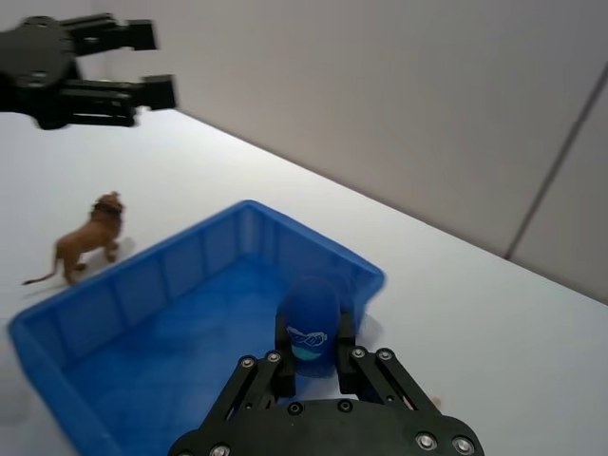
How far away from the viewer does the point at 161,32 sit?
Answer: The camera is 71.5cm from the point at 161,32.
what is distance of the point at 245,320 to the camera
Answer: It's about 36.3cm away.
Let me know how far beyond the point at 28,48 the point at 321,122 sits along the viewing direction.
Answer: About 36.4cm.
